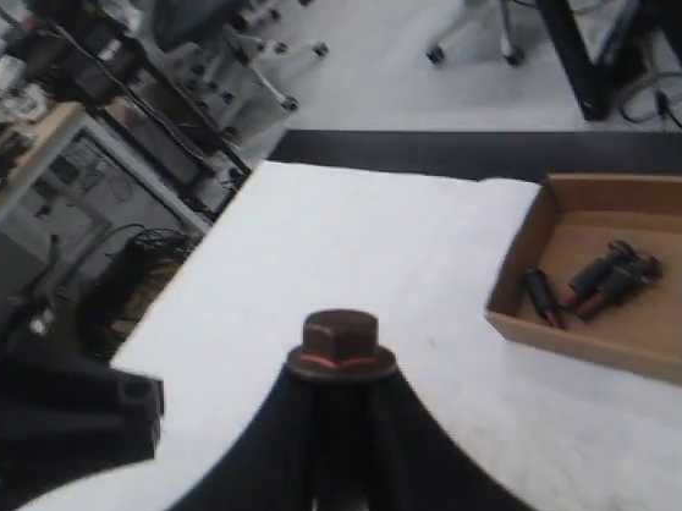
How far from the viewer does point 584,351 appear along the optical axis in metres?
0.453

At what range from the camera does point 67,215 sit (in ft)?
10.574

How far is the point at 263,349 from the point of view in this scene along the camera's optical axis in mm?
684

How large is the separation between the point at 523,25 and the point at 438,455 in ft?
7.397

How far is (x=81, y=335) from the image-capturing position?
6.961 ft

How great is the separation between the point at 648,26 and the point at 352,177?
140.9 cm

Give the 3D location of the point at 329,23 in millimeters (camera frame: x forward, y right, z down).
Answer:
(2979, -58, -1162)

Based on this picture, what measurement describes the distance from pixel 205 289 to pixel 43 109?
138.3 cm

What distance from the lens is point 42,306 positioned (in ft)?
0.896

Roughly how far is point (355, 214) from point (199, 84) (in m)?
2.831

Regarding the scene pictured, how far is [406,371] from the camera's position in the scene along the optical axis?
562 millimetres

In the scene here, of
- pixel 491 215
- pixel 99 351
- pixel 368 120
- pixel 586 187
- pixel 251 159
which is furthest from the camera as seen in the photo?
pixel 251 159

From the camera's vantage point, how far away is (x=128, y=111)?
248.3cm

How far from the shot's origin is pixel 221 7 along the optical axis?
7.903 ft

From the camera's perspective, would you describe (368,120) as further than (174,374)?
Yes

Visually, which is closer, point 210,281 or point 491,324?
point 491,324

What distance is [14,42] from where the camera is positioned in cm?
194.5

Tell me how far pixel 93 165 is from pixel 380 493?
11.804 ft

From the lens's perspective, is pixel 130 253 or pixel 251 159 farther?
pixel 251 159

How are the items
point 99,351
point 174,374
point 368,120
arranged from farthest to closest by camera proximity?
1. point 368,120
2. point 99,351
3. point 174,374

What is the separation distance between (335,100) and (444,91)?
55.2 cm

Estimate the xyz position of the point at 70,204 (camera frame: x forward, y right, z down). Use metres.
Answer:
(3.290, -1.482, -0.279)

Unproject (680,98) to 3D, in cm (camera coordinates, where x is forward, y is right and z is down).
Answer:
(153.4, 86.6, -40.2)
